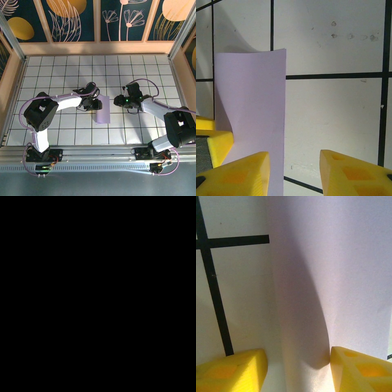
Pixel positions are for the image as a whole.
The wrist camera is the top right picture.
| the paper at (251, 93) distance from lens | 179 mm |
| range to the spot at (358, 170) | 70 mm |
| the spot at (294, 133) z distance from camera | 153 mm |
